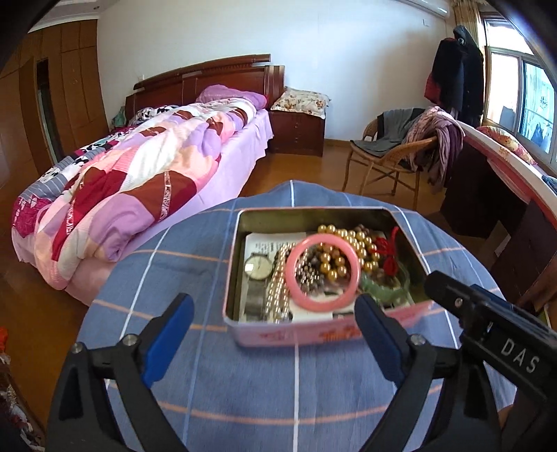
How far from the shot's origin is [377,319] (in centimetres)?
8.1

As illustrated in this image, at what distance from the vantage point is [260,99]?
1.611 metres

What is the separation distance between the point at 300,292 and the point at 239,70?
7.453 ft

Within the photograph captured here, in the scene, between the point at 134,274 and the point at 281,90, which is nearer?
the point at 134,274

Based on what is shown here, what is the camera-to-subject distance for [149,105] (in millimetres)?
1876

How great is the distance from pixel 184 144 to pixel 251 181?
922 mm

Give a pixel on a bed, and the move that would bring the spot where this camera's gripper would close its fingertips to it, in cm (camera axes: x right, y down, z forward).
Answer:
[240,163], offset (-17.6, -44.9, 101.1)

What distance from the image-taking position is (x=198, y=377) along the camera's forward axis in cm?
15.3

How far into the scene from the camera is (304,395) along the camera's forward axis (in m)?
0.142

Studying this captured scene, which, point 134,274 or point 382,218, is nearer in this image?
point 134,274

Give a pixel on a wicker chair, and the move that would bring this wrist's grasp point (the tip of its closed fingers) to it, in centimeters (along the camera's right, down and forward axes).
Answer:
(386, 163), offset (59.1, -41.4, 80.5)

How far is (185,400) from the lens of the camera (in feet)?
0.441

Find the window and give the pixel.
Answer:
(522, 93)

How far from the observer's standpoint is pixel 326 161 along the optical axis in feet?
6.210

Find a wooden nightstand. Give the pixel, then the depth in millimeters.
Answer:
(298, 134), 1841 millimeters

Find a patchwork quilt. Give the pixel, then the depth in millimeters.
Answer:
(146, 173), 635 millimeters

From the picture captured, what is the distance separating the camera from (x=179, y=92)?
1.793 metres

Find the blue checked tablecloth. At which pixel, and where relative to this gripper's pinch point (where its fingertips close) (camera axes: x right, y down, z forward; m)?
(243,399), offset (-0.024, 0.102, 0.009)

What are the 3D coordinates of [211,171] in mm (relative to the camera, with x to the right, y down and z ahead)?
(-224, -242, 742)

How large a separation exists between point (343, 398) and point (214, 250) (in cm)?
22.0

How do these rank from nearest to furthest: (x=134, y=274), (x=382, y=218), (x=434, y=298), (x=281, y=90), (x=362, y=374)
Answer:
(x=434, y=298), (x=362, y=374), (x=134, y=274), (x=382, y=218), (x=281, y=90)

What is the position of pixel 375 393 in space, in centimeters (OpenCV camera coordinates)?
(9.1, 13.8, 13.4)

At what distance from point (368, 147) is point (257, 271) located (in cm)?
116.8
